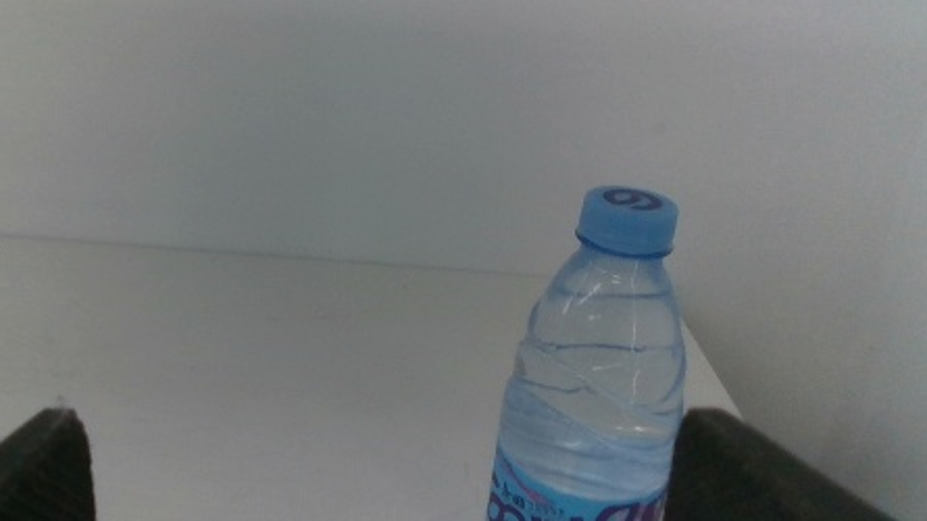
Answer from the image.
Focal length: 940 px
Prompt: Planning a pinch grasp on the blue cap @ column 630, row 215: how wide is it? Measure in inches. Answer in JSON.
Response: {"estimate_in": 1.1}

